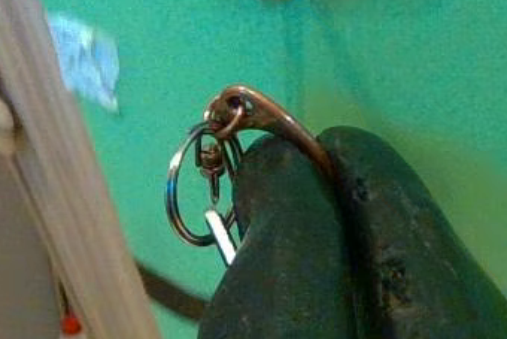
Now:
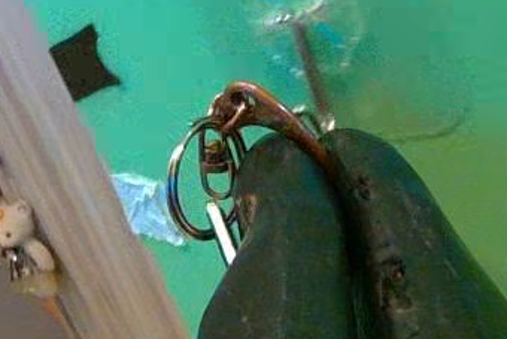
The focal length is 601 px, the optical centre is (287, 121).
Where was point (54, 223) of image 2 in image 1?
[15, 79]
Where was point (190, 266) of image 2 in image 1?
[124, 135]
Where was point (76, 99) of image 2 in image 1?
out of view
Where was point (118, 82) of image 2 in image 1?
out of view
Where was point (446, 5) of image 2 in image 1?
out of view
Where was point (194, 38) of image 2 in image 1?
out of view
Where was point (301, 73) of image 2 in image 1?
out of view
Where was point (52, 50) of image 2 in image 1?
out of view
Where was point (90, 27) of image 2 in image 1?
out of view
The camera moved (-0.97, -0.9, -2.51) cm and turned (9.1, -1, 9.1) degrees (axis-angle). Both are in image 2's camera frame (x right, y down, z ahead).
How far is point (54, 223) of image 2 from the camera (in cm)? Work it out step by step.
Same point in image 1: (15, 79)
Lens distortion: small
Corrected for the turn = (15, 79) rotated by (-9.1, 1, -9.1) degrees = (30, 217)
Disparity in x = 30 − 54 = -24 px
Pixels from centre = 30 − 287 = -257 px
Depth = (focal length × move right − pixels from centre × move ahead) ÷ disparity = (601 × (-0.97) − (-257) × (-2.51)) ÷ (-24) = (-582.97 − 645.07) ÷ (-24) = -1228.04 ÷ (-24) = 51.2 cm
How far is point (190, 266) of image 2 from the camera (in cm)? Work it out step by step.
Same point in image 1: (124, 135)
Lens distortion: small
Corrected for the turn = (124, 135) rotated by (-9.1, 1, -9.1) degrees = (144, 256)
Disparity in x = 144 − 190 = -46 px
Pixels from centre = 144 − 287 = -143 px
Depth = (focal length × move right − pixels from centre × move ahead) ÷ disparity = (601 × (-0.97) − (-143) × (-2.51)) ÷ (-46) = (-582.97 − 358.93) ÷ (-46) = -941.9 ÷ (-46) = 20.5 cm
